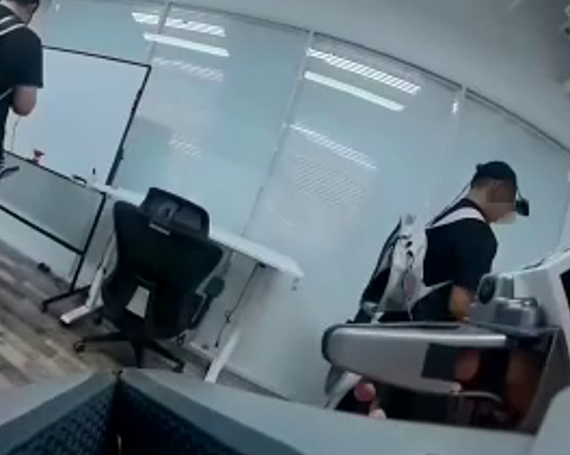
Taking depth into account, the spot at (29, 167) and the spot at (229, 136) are 1.5 m apart.
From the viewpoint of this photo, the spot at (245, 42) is 2.0 m away.
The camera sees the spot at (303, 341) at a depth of 2.1 m.
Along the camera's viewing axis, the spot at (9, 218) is 2.0 m out.
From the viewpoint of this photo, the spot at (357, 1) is 2.0 m away.
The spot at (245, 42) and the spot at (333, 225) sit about 1.3 m from each other.
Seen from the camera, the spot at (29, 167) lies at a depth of 1.9 m.
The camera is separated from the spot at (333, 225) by 2.1 m.
